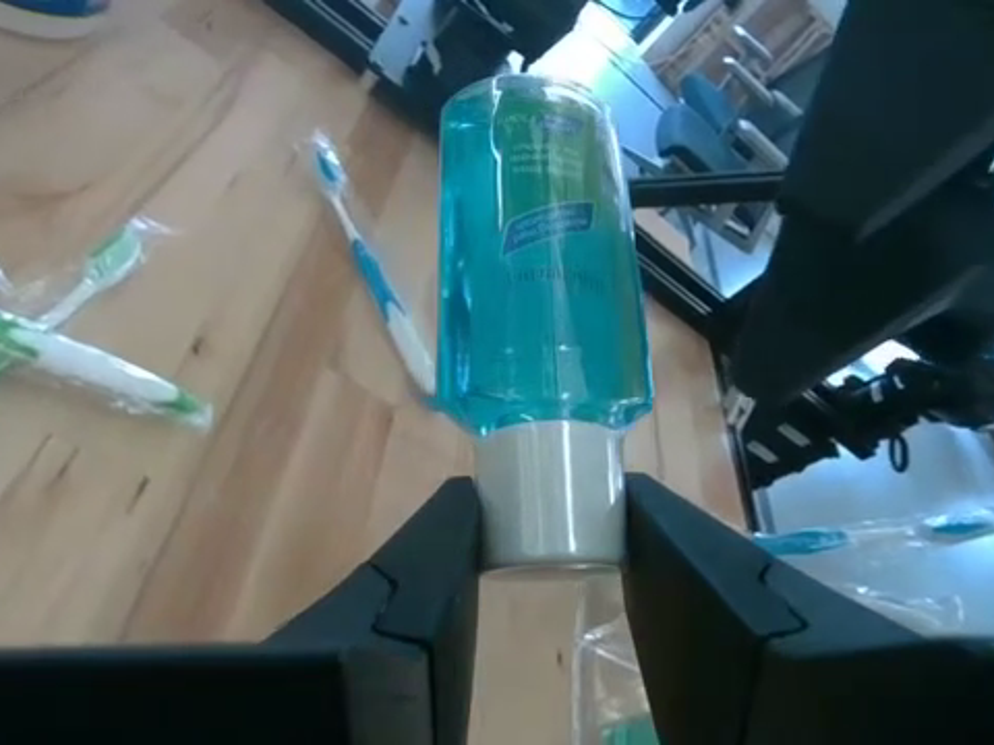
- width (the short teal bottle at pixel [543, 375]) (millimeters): 33
